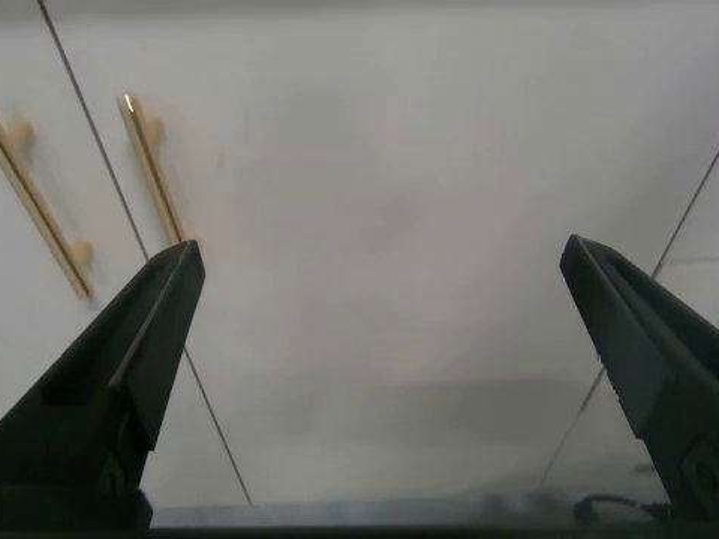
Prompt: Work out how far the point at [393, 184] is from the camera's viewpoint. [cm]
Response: roughly 32.3 centimetres

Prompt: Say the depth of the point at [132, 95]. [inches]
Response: roughly 10.5 inches

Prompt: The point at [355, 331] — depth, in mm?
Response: roughly 429 millimetres

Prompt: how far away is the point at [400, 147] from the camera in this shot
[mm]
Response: roughly 304 millimetres

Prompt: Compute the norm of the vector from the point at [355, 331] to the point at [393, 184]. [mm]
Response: roughly 156 millimetres

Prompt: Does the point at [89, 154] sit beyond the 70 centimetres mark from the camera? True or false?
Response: false

